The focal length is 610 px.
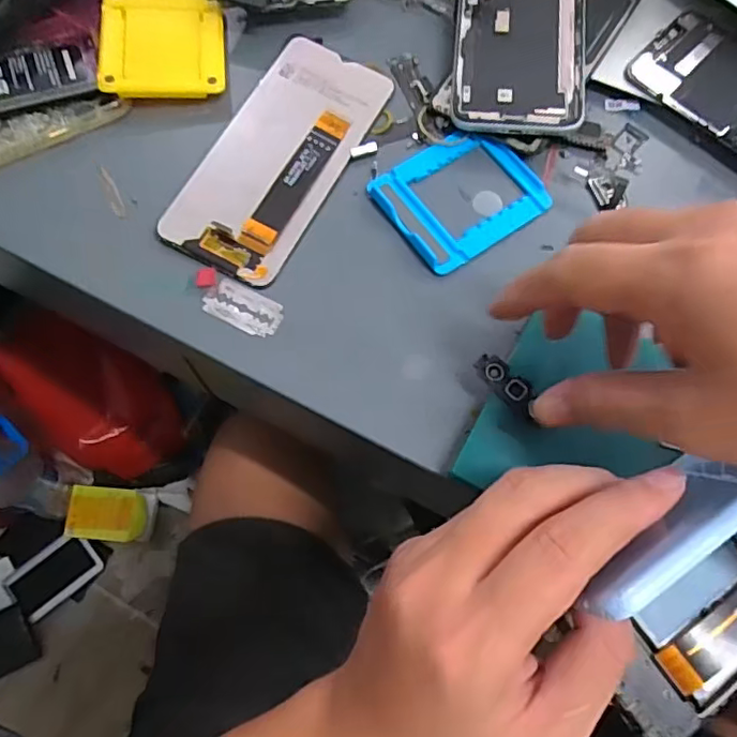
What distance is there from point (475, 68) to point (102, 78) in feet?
0.695

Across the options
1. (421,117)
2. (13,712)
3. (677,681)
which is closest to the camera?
(677,681)

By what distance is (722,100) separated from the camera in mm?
355

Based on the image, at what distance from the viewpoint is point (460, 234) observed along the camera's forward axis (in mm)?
333

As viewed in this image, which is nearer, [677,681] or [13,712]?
[677,681]

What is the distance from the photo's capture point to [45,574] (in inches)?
36.40

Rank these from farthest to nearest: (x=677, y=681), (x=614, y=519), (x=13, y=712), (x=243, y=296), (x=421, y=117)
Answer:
(x=13, y=712) > (x=421, y=117) > (x=243, y=296) > (x=677, y=681) > (x=614, y=519)

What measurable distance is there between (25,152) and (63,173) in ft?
0.080

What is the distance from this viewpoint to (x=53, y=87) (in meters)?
0.348

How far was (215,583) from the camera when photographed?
0.524 meters

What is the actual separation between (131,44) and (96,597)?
835mm

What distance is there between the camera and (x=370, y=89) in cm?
36.2

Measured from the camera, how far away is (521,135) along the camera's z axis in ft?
1.131

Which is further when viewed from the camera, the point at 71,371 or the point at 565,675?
the point at 71,371

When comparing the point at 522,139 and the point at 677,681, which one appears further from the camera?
the point at 522,139

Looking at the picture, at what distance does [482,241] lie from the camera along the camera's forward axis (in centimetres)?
33.1

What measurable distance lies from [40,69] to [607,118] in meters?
0.334

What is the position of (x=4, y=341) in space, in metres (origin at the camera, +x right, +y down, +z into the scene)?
(-0.469, -0.035, 0.782)

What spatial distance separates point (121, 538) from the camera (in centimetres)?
88.1

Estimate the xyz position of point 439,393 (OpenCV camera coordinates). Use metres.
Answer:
(0.036, 0.013, 0.303)

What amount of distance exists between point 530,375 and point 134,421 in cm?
75.2

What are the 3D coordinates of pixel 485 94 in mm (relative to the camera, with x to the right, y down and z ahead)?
(67, -155, 344)

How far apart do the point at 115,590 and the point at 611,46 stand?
94.3 cm
